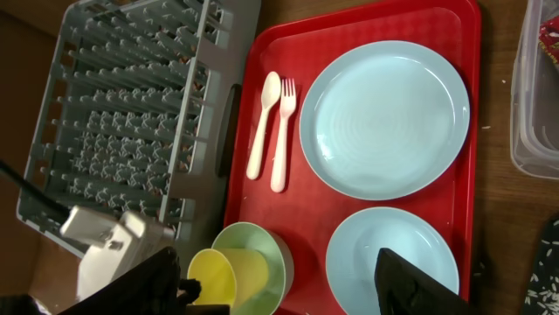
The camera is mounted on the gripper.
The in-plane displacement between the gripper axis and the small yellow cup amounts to four centimetres to the left and eighteen centimetres down.
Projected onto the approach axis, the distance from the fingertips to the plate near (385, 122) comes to twenty-five centimetres.
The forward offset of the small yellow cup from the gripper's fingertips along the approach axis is sixteen centimetres.
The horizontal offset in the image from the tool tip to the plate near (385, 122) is thirteen centimetres to the right.
